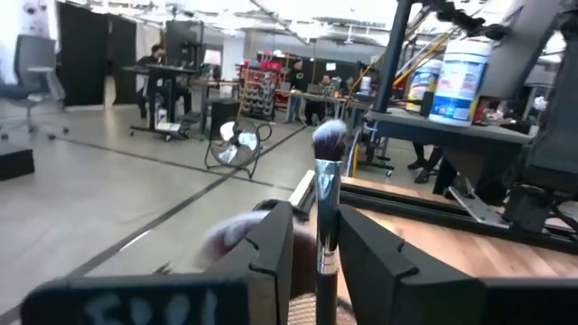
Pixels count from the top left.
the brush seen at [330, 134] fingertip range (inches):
1.3
